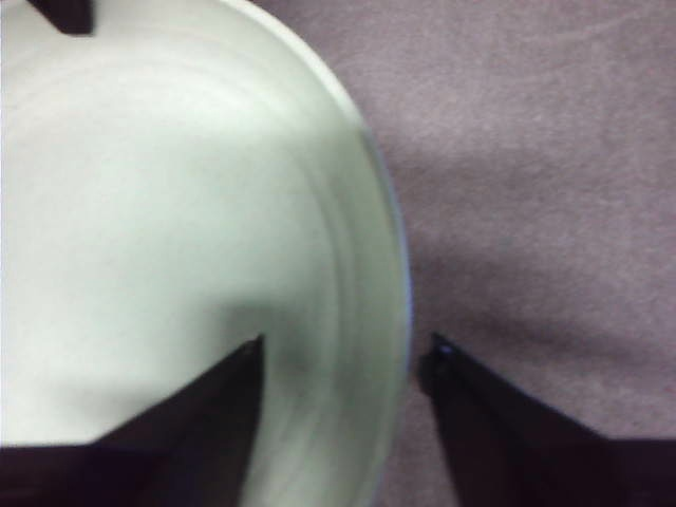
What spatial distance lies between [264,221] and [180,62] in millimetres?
58

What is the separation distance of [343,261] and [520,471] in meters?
0.088

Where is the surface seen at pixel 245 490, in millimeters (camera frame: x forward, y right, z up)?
(149, -31, -73)

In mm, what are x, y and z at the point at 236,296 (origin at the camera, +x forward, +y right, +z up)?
(164, -38, -14)

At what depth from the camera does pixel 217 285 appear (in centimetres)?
16.5

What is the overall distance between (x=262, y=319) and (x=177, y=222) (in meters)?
0.045

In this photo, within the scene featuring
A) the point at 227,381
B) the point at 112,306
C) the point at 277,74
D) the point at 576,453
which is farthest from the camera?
the point at 112,306

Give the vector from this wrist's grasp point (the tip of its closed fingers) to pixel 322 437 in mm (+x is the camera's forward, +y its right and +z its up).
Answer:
(15, -7, -29)

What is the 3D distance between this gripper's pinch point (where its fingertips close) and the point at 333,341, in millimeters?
21

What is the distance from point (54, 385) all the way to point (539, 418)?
0.503 feet

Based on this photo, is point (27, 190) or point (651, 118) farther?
point (651, 118)

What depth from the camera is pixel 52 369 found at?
0.534ft

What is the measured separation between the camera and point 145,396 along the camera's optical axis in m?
0.161

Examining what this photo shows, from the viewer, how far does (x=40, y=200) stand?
0.551 feet

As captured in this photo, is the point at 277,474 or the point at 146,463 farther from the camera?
the point at 277,474

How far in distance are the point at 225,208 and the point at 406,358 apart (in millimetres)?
81

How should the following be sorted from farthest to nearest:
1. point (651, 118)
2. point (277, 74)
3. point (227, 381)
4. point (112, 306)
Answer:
point (651, 118) > point (112, 306) > point (277, 74) > point (227, 381)

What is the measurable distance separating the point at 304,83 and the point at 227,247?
0.061 metres

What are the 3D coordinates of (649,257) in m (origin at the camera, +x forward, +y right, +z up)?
(0.183, 0.115, -0.001)

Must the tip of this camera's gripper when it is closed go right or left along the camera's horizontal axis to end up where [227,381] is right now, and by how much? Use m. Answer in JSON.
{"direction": "left", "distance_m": 0.025}

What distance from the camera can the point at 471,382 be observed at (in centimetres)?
10.0

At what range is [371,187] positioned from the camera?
0.141 m

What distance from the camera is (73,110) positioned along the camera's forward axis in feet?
0.545

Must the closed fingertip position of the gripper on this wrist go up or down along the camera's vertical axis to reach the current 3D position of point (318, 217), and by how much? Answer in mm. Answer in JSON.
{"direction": "up", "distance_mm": 39}

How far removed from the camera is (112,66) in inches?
6.30

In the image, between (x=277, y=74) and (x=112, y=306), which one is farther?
(x=112, y=306)

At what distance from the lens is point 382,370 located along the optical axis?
13.5cm
